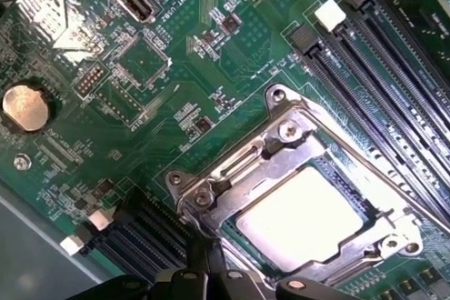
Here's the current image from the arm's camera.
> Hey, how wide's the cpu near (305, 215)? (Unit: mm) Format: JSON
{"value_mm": 43}
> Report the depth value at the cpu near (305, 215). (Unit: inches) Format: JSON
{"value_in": 5.9}
